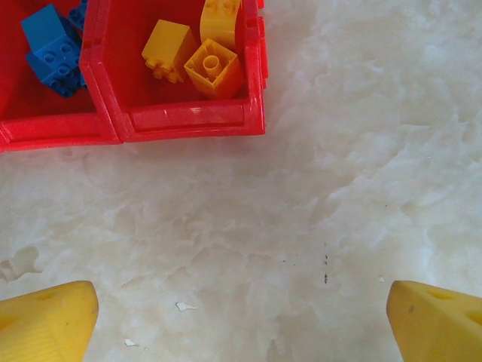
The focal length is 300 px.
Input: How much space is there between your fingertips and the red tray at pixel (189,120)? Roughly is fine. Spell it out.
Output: One hundred sixty-seven millimetres.
